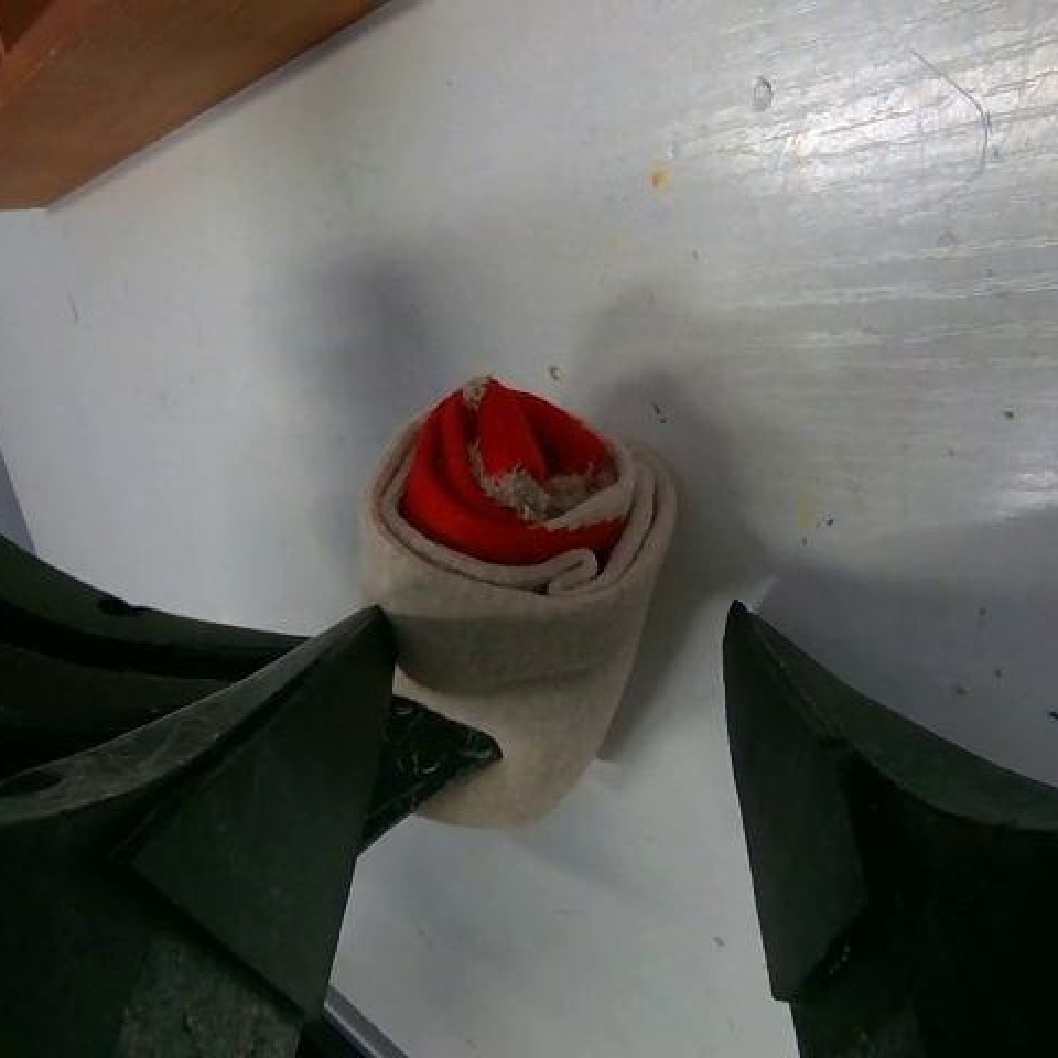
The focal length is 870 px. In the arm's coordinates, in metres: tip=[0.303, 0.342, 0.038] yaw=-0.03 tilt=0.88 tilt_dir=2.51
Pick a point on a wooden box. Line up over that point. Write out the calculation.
Wooden box: pixel (3, 104)
Where the gripper would land: (655, 581)
Gap right in the image ≈ -0.153 m
Gap up in the image ≈ 0.085 m
Image right, in the arm's axes = (cos(yaw), sin(yaw)) = (cos(-0.03), sin(-0.03)) = (1.000, -0.030)
Image up, in the arm's axes = (-sin(yaw), cos(yaw)) = (0.030, 1.000)
Move = gap right · image right + gap up · image up = -0.153 · (1.000, -0.030) + 0.085 · (0.030, 1.000) = (-0.150, 0.090) m
New position = tip + move = (0.303, 0.342) + (-0.150, 0.090) = (0.153, 0.432) m
Distance to move = √((-0.150)² + 0.090²) = 0.175 m
Lined up before moving (within 0.02 m)? 0.175 ≥ 0.02, so no
